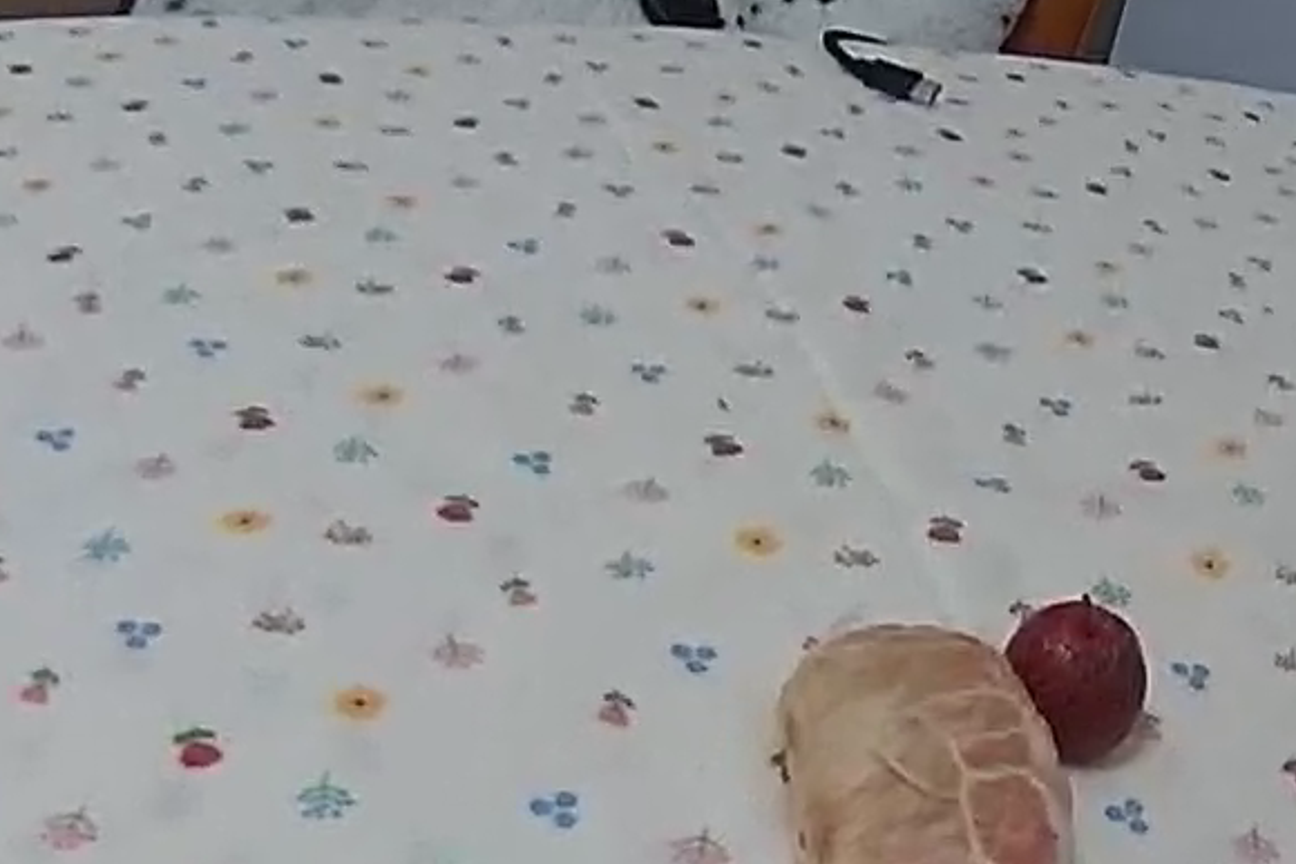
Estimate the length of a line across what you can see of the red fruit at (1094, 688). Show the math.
Actual size ≈ 2.4 cm
Opposite edges: (1048, 605), (1123, 740)
Apparent size = sqrt((1123 - 1048)^2 + (740 - 605)^2) = 154 px
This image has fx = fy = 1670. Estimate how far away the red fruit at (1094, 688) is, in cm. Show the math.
Distance from the camera = focal length * actual size / apparent size = 1670 * 2.4 / 154 = 26.0 cm
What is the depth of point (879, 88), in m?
0.489
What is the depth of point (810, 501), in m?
0.305
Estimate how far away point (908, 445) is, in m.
0.327
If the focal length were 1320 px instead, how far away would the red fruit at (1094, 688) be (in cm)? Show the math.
Distance from the camera = focal length * actual size / apparent size = 1320 * 2.4 / 154 = 20.6 cm
